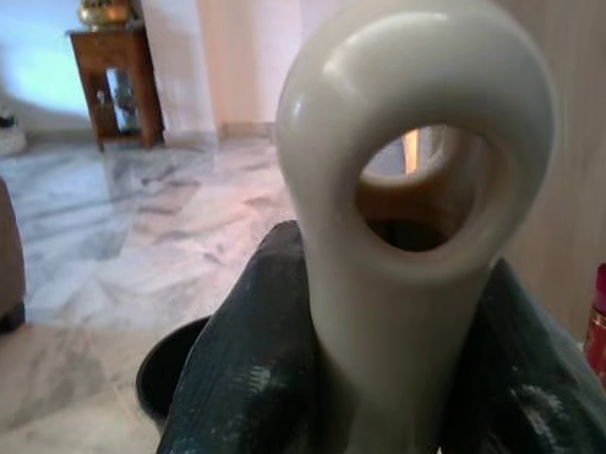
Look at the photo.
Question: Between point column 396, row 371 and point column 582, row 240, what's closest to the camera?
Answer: Point column 396, row 371

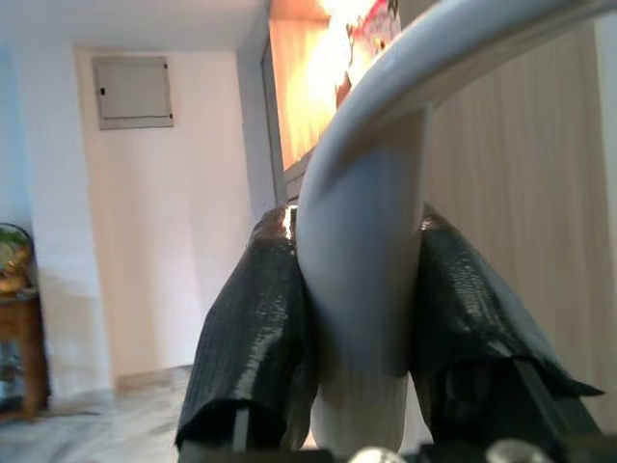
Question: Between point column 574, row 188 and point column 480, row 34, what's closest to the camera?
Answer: Point column 480, row 34

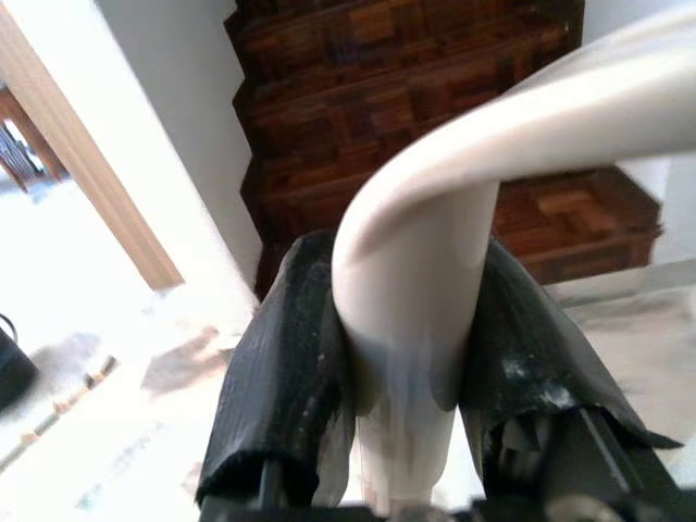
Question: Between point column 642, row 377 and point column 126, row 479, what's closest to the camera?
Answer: Point column 642, row 377

